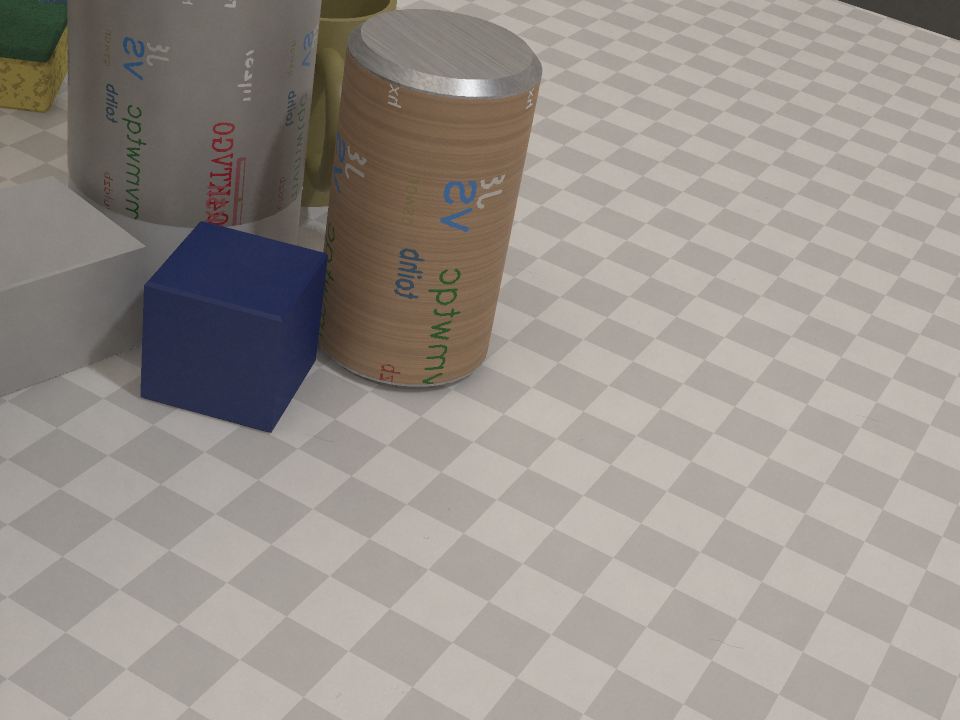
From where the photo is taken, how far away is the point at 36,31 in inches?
25.61

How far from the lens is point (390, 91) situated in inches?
17.96

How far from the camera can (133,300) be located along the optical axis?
1.646 feet

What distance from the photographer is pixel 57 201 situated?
0.507 m

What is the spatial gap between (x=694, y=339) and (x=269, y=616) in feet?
0.777

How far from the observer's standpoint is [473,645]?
42.0 centimetres

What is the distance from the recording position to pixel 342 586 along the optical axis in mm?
432

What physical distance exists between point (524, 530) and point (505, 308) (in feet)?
0.443

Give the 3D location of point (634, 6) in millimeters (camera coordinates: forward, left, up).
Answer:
(899, -97, 222)

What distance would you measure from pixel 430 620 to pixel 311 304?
0.126m

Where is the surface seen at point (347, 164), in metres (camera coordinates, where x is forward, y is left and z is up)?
(0.482, 0.045, 0.066)

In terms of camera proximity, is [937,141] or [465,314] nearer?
[465,314]

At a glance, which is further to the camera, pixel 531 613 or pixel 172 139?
pixel 172 139

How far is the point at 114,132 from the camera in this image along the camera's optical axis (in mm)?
496

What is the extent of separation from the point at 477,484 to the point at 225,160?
0.471 feet

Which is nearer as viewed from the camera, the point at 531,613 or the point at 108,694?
the point at 108,694

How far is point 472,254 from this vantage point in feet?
1.611
